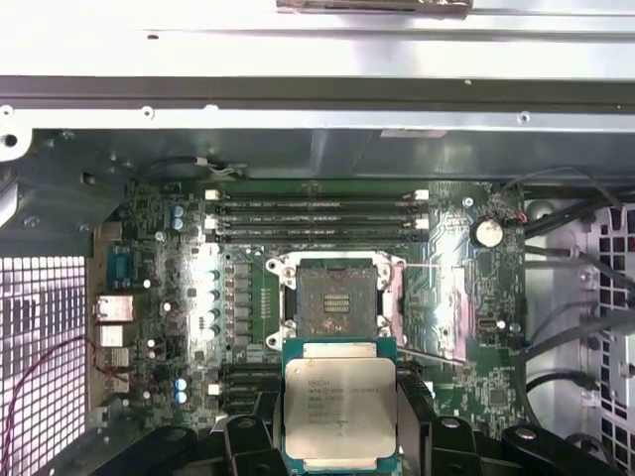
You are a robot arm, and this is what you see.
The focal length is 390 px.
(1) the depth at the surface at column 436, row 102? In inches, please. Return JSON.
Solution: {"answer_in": 5.7}
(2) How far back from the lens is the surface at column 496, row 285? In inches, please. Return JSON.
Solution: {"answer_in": 11.6}
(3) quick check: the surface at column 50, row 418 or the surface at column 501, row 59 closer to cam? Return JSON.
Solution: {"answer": "surface at column 50, row 418"}
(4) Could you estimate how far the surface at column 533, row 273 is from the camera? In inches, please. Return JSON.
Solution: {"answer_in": 12.3}
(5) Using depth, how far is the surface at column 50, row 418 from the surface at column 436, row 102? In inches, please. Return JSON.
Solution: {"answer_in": 9.9}
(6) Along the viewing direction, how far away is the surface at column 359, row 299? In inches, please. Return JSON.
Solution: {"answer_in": 11.4}
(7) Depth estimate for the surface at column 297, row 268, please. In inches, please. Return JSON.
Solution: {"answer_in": 11.4}
